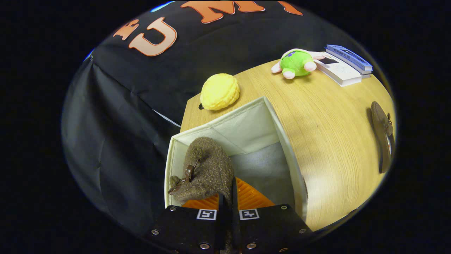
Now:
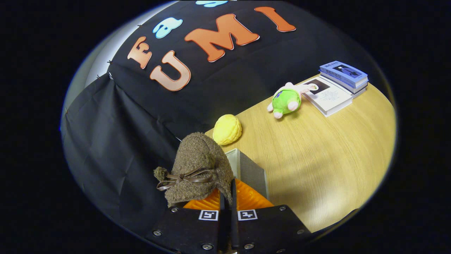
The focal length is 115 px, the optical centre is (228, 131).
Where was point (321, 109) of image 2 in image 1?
[335, 78]
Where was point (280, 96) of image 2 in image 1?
[294, 56]
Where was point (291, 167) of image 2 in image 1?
[319, 138]
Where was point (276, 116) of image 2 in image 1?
[287, 76]
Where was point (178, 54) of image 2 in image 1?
[168, 18]
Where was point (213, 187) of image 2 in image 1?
on the gripper
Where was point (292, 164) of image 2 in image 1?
[320, 133]
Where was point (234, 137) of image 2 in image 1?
[232, 99]
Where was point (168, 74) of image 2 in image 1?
[151, 39]
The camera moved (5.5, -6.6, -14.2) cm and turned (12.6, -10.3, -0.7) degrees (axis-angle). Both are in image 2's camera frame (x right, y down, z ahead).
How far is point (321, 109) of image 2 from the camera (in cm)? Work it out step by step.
Same point in image 1: (335, 78)
Lens distortion: too large to triangulate
Estimated depth ≈ 32.7 cm
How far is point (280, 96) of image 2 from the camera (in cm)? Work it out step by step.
Same point in image 1: (294, 56)
Lens distortion: too large to triangulate
Estimated depth ≈ 40.2 cm
